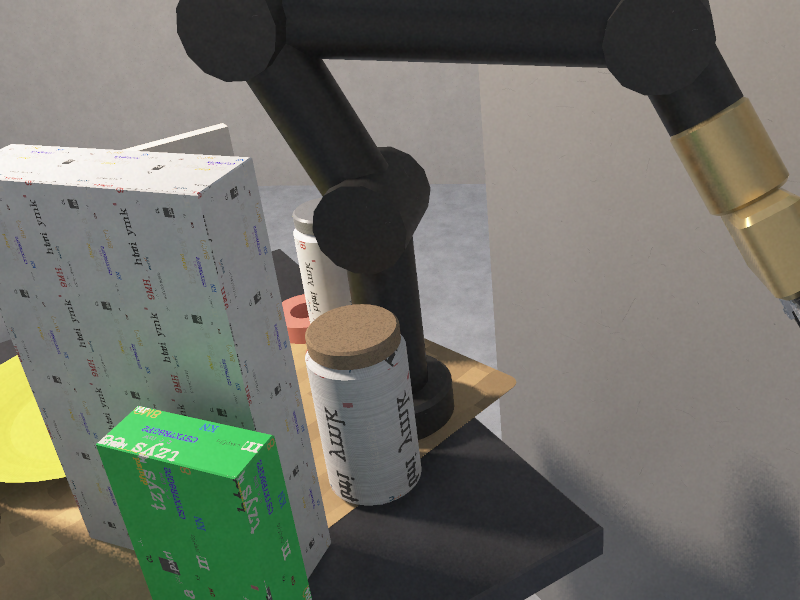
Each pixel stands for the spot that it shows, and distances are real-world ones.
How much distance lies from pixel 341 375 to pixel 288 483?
0.268 feet

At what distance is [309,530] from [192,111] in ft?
9.697

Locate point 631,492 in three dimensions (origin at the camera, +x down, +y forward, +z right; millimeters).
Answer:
(259, 1146, 311)

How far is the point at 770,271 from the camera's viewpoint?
0.553m

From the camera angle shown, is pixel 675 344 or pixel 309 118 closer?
pixel 309 118

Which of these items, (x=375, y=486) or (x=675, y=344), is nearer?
(x=375, y=486)

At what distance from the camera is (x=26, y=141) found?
3.560 meters

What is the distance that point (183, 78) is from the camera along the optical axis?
3244mm

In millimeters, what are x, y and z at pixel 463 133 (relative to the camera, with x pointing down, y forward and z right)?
(-604, 3095, 230)

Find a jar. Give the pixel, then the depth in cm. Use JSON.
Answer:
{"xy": [363, 403], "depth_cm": 59.6}

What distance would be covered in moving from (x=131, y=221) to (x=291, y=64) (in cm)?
18.6

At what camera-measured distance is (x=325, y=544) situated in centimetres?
61.3

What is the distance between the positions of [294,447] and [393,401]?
0.280 ft

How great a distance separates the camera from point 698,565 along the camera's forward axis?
1.070 metres

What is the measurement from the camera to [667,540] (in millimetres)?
1110

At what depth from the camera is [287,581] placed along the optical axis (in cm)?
50.0

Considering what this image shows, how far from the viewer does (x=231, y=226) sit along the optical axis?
18.25 inches

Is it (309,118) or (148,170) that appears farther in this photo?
(309,118)
